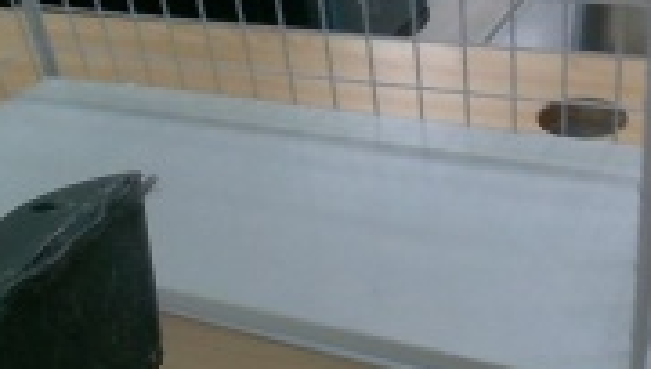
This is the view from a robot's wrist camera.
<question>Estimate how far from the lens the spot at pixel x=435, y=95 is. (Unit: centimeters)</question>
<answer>46.5cm</answer>
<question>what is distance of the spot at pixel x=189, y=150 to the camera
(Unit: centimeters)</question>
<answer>41.9cm</answer>
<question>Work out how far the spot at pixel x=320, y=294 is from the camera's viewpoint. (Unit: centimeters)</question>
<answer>30.2cm</answer>
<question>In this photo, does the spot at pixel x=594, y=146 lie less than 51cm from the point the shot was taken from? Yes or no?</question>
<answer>yes</answer>
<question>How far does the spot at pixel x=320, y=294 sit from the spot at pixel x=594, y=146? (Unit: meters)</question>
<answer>0.152m</answer>
